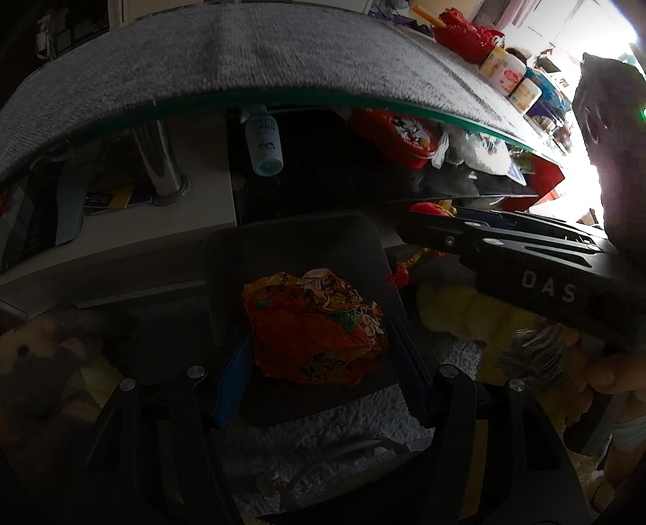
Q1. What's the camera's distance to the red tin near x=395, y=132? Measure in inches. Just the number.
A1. 13.3

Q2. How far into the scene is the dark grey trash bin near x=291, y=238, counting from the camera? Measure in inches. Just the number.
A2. 10.1

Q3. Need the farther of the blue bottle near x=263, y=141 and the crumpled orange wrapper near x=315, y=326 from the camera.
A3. blue bottle

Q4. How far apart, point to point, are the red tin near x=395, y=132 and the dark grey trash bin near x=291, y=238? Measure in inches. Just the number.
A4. 9.5

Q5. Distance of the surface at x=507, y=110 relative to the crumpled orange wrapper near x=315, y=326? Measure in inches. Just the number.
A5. 18.0

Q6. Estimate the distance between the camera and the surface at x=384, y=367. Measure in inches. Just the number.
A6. 8.9

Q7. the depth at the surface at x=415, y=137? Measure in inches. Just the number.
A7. 13.8

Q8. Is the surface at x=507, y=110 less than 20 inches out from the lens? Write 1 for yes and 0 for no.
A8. 1

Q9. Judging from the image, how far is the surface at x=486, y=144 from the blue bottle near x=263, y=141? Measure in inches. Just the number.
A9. 16.3

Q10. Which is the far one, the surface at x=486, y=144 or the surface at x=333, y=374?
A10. surface at x=486, y=144

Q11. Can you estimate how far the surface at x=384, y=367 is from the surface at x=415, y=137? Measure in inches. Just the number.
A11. 13.5

